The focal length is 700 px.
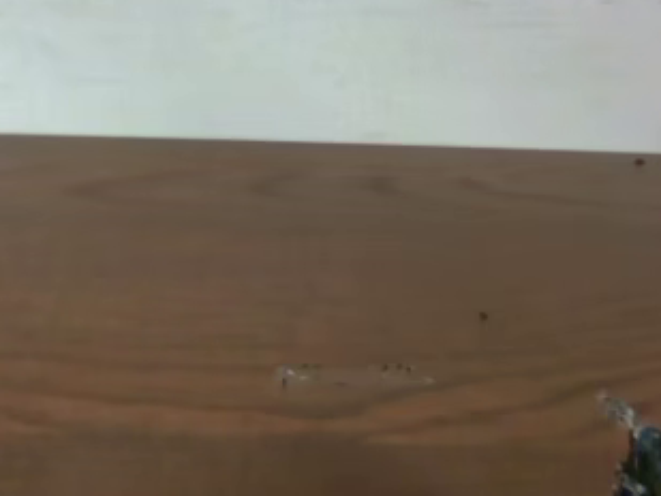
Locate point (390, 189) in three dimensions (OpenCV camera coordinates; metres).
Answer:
(0.045, -0.046, 0.554)

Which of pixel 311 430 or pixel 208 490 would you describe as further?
pixel 311 430

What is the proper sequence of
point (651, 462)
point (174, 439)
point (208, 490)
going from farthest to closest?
1. point (174, 439)
2. point (208, 490)
3. point (651, 462)

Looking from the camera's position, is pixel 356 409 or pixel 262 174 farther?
pixel 262 174

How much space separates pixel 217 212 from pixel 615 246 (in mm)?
281

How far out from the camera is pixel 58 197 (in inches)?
19.81

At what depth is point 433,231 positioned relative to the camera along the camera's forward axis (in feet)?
1.648

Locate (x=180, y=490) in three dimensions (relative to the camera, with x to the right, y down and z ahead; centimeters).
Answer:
(-6.5, 10.4, 29.3)

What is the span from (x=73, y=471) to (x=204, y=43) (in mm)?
385

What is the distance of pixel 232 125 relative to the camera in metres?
0.608

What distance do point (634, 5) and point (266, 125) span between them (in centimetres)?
31.5

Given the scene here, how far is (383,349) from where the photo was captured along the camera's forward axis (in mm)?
387

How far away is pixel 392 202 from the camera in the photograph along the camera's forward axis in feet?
1.761

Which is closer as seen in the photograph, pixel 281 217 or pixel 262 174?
pixel 281 217

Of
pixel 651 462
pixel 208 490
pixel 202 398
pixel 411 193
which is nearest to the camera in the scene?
pixel 651 462

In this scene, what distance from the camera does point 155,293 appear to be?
16.17 inches

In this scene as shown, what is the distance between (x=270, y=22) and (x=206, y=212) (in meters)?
0.176

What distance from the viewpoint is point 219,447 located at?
1.032 feet

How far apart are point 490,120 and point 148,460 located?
0.442 m

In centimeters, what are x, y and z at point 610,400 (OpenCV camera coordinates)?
(14.1, 7.8, 36.8)

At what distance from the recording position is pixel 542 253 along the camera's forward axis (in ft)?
1.609

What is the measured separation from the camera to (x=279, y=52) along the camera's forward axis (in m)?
0.580

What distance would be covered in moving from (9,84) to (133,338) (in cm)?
32.2
